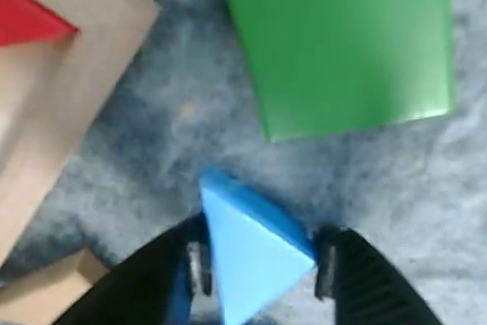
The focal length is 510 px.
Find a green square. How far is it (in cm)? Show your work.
Pixel: (346, 34)
Edge pixels: (245, 55), (451, 5)
Apparent span = sqrt((451 - 245)**2 + (55 - 5)**2) = 212 px
True span ~ 3.5 cm
Depth = focal length * true span / apparent span = 510 * 3.5 / 212 = 8.4 cm
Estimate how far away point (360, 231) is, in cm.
11.9
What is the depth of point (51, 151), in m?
0.104
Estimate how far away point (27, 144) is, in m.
0.104
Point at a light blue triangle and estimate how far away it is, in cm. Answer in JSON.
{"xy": [250, 255], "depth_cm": 11.0}
